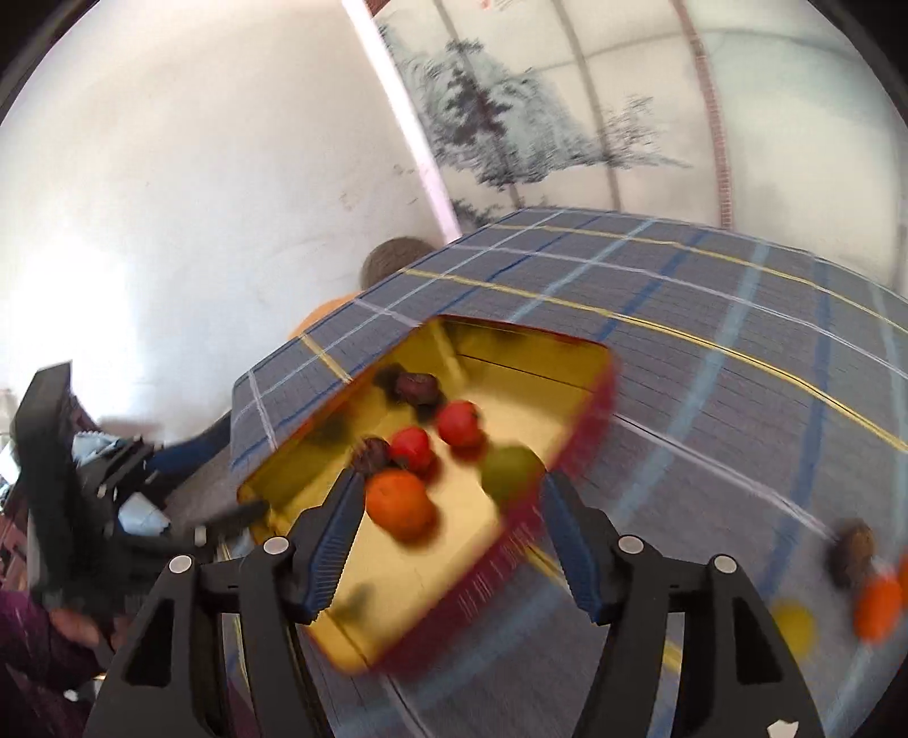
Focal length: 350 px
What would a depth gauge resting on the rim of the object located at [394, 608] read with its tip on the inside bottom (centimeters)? 4.7 cm
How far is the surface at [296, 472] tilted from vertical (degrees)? 1°
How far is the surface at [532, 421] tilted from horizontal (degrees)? 4°
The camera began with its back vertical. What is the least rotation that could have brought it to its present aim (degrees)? 34°
